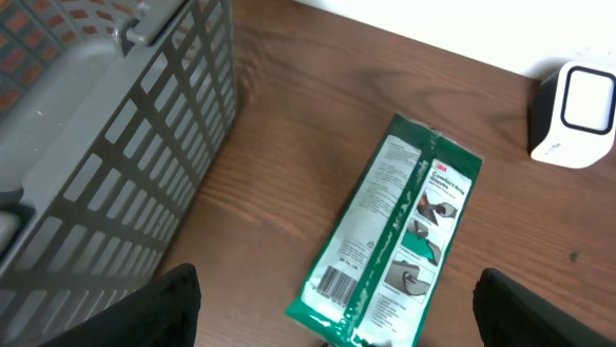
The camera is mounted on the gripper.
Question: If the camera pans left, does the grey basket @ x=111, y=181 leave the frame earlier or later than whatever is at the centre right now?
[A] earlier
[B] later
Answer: B

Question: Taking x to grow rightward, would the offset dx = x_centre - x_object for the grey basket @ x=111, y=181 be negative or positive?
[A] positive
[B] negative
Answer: A

